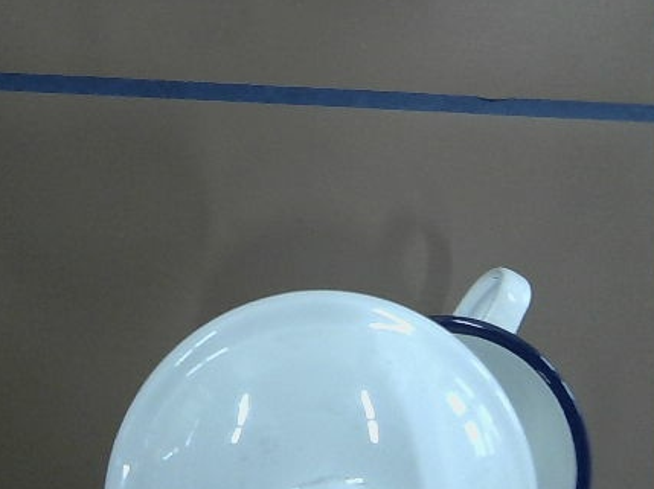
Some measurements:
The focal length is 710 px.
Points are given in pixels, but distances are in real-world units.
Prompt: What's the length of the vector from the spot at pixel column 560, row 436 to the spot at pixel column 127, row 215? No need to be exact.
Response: 230 millimeters.

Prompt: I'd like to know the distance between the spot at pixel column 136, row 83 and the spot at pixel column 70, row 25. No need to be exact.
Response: 48 millimeters.

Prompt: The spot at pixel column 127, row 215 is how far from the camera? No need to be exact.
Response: 366 millimeters.

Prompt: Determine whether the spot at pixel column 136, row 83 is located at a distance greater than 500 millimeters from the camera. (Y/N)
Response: N.

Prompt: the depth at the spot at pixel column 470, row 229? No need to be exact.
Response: 382 millimeters.

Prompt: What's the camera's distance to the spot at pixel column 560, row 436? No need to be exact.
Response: 279 millimeters.

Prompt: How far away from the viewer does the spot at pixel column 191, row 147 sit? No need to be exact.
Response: 371 millimeters.

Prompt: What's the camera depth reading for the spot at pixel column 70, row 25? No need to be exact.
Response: 368 millimeters.

